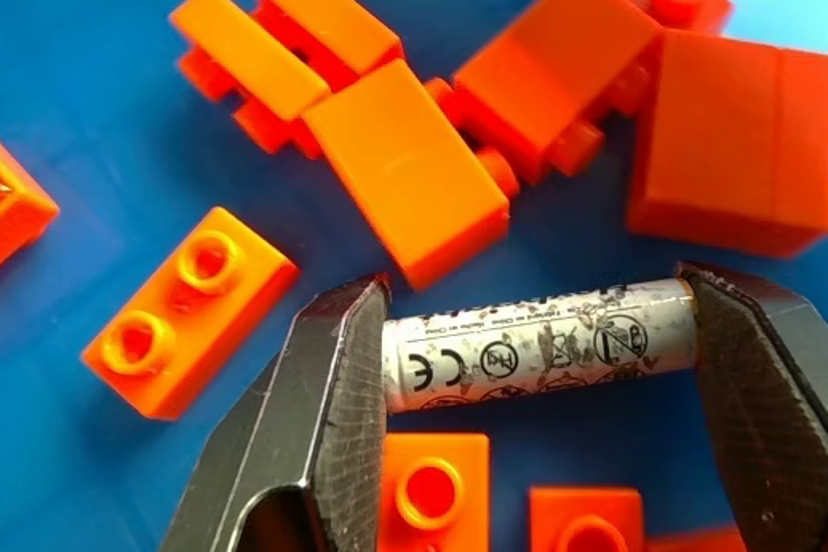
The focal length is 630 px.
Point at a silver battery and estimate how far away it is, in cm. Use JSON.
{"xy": [621, 333], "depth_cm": 9.0}
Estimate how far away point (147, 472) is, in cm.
9.7
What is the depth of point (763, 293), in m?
0.085
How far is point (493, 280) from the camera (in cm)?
10.6
